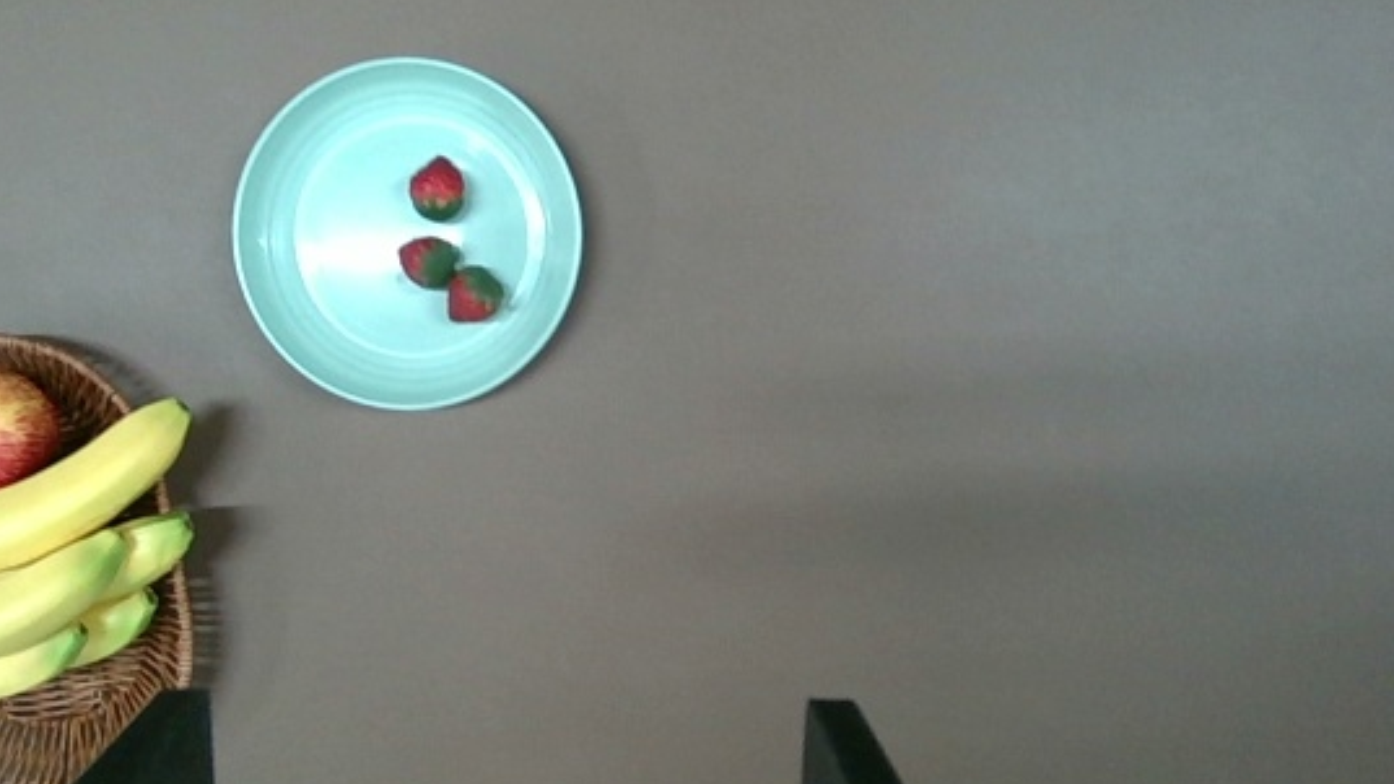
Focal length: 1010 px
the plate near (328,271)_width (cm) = 20
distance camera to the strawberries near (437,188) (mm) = 561
